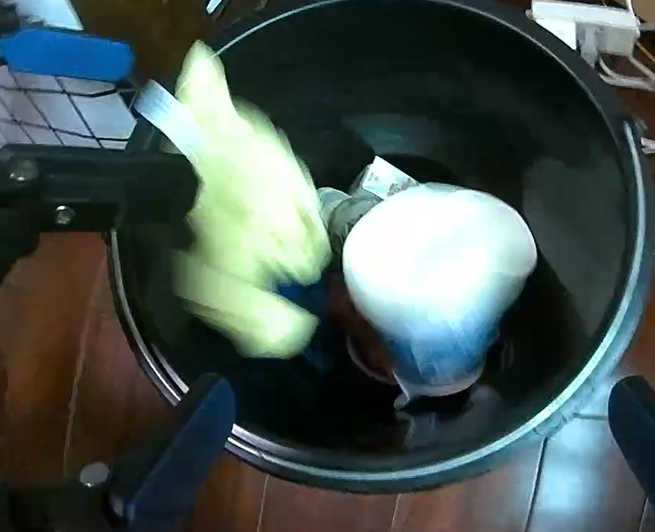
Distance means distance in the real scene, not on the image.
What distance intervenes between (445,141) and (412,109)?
0.04 meters

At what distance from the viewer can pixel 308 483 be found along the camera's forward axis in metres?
0.15

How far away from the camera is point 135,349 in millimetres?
170

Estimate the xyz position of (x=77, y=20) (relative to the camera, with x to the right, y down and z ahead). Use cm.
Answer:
(-11.4, -10.0, 14.8)

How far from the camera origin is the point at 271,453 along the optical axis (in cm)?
15.1

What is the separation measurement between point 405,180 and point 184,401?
0.28m

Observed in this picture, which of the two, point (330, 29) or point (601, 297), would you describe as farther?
point (330, 29)

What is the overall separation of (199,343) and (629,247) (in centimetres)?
19.3

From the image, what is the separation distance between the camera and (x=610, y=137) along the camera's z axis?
0.16 meters

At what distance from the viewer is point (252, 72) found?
23.7cm

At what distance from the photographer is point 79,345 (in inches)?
17.76

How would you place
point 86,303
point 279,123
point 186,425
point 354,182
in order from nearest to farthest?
point 186,425 < point 279,123 < point 354,182 < point 86,303

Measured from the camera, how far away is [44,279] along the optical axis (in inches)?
19.10

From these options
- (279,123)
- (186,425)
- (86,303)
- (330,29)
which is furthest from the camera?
(86,303)

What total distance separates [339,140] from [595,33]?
0.34 m

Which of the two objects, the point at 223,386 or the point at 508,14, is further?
the point at 508,14

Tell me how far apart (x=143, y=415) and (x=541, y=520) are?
397 millimetres

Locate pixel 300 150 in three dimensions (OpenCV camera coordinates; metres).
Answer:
(-0.022, -0.085, 0.327)

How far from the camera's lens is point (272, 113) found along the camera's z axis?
0.28m

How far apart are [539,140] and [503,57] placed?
0.06 meters

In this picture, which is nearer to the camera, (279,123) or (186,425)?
(186,425)

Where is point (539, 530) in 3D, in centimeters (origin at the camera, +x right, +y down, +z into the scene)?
(17.9, 24.7, 32.2)

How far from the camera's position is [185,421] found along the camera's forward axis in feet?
0.30
